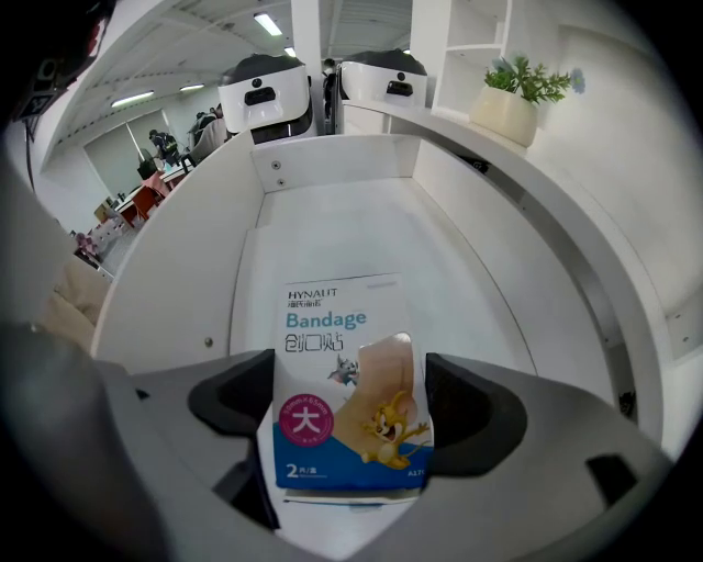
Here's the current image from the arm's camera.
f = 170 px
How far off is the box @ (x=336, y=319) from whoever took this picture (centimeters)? 10.0 cm
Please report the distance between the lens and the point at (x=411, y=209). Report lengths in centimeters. 22.9 cm
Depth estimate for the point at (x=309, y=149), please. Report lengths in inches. 8.7 in
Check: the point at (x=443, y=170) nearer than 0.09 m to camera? no
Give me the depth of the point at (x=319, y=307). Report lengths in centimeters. 10.3 cm
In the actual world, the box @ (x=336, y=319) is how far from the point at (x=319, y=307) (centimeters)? 1.4 cm
